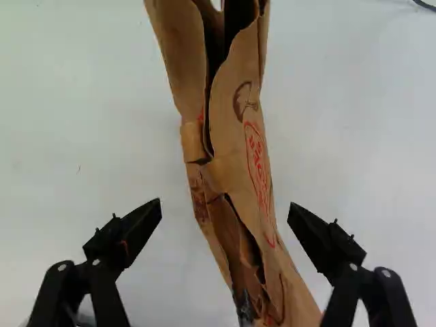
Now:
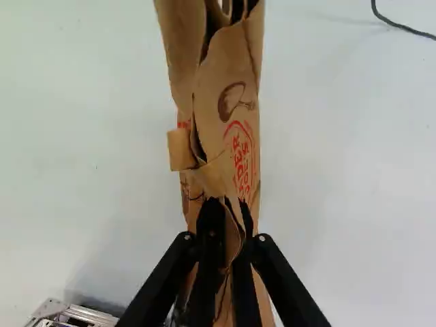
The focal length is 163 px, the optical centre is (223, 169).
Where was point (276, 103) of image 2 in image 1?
[291, 93]
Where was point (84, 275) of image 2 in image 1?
hidden
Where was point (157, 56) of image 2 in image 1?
[149, 35]
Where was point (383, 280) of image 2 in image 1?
hidden
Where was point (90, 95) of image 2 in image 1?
[70, 82]
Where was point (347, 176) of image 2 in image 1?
[371, 179]
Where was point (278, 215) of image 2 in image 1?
hidden
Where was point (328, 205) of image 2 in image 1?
[348, 211]
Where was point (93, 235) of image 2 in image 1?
[78, 245]
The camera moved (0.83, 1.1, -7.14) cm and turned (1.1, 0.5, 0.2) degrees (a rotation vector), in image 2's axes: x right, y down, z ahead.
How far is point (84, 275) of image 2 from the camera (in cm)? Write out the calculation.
In image 1: hidden, so can't triangulate
Estimated depth: about 48.8 cm
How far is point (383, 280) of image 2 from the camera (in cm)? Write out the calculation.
In image 1: hidden, so can't triangulate
Estimated depth: about 60.8 cm
